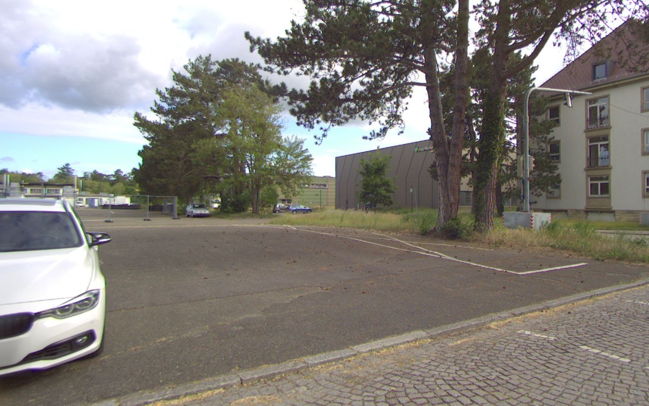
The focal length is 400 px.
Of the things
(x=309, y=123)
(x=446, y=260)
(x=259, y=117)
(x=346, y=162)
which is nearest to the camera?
(x=446, y=260)

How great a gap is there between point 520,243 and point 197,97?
41933 millimetres

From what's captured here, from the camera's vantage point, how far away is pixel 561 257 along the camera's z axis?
9853 mm

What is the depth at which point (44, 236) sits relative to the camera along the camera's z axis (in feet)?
15.9

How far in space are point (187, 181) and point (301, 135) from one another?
18.1m

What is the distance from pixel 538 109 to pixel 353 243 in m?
32.5

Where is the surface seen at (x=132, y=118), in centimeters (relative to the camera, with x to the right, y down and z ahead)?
(-2091, -885, 4411)

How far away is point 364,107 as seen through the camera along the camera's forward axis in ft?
42.0

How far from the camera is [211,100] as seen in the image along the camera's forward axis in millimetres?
44631

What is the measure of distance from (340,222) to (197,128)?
28957 millimetres

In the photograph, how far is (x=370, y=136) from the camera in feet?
69.1

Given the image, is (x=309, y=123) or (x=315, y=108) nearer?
(x=315, y=108)

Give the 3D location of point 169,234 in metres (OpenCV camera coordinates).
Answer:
(-5.18, 1.03, 13.63)

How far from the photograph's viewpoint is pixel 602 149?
38819mm

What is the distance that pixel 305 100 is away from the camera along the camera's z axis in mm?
12296

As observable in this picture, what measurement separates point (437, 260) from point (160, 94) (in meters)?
46.3

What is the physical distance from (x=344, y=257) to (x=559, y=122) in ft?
124

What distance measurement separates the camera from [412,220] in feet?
60.7

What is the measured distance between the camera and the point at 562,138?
3837cm

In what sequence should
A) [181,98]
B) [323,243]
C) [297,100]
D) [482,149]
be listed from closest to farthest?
[323,243], [297,100], [482,149], [181,98]

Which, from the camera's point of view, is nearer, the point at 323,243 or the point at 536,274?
the point at 536,274

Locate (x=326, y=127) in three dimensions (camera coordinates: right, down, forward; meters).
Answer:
(0.07, -2.35, 12.84)

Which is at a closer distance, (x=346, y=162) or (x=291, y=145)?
(x=291, y=145)
